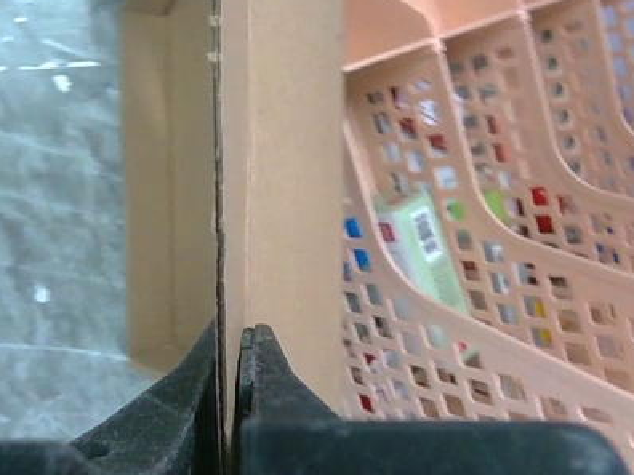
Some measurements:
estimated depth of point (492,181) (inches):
18.4
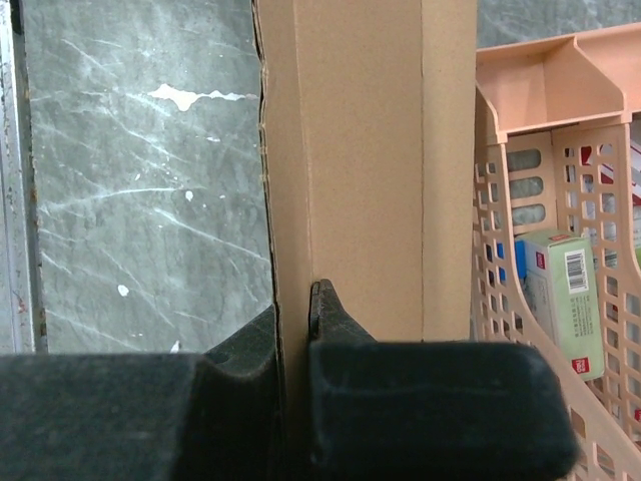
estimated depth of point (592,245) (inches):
11.8
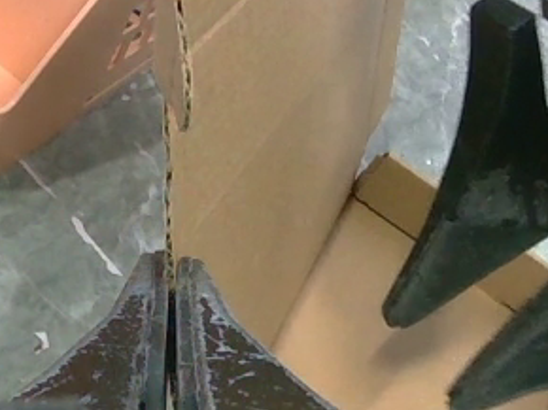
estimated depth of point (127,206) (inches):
11.9
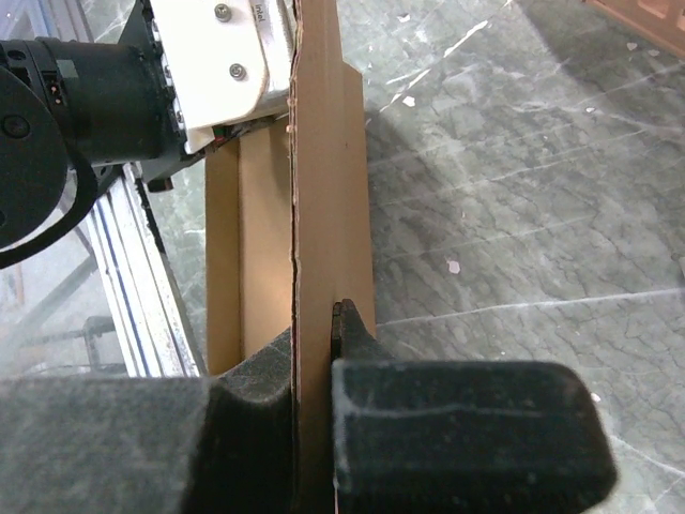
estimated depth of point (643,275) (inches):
8.0
